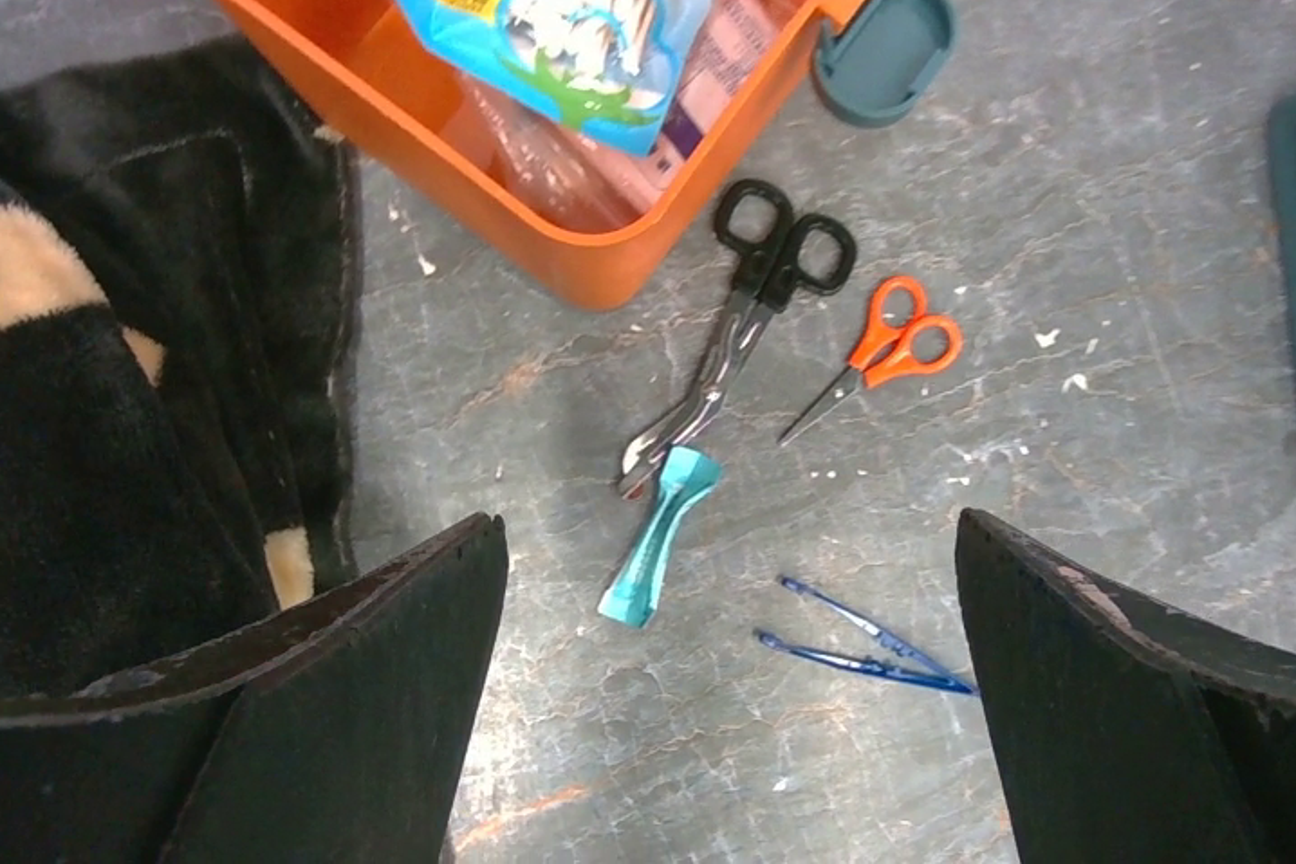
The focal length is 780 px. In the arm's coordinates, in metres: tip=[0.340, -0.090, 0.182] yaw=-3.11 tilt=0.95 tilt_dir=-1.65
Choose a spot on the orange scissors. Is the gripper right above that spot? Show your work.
Orange scissors: pixel (876, 368)
Where the gripper would land: (669, 505)
Offset right in the picture ≈ 0.089 m
Offset up in the picture ≈ 0.057 m
Picture right, in the arm's axes = (cos(yaw), sin(yaw)) = (cos(-3.11), sin(-3.11)) = (-1.000, -0.032)
Picture up, in the arm's axes = (-sin(yaw), cos(yaw)) = (0.032, -1.000)
Move = offset right * picture right + offset up * picture up = 0.089 * (-1.000, -0.032) + 0.057 * (0.032, -1.000) = (-0.087, -0.060) m
Goal = tip + move = (0.340, -0.090) + (-0.087, -0.060) = (0.253, -0.150) m
Length of the move = sqrt((-0.087)^2 + (-0.060)^2) = 0.106 m
Lined up (within 0.02 m)? 0.106 >= 0.02, so no
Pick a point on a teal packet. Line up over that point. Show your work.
Teal packet: pixel (583, 56)
Where the gripper would land: (669, 505)
Offset right in the picture ≈ -0.032 m
Offset up in the picture ≈ 0.141 m
Picture right, in the arm's axes = (cos(yaw), sin(yaw)) = (cos(-3.11), sin(-3.11)) = (-1.000, -0.032)
Picture up, in the arm's axes = (-sin(yaw), cos(yaw)) = (0.032, -1.000)
Move = offset right * picture right + offset up * picture up = -0.032 * (-1.000, -0.032) + 0.141 * (0.032, -1.000) = (0.037, -0.140) m
Goal = tip + move = (0.340, -0.090) + (0.037, -0.140) = (0.377, -0.230) m
Length of the move = sqrt(0.037^2 + (-0.140)^2) = 0.145 m
Lined up before the move (within 0.02 m)? 0.145 >= 0.02, so no
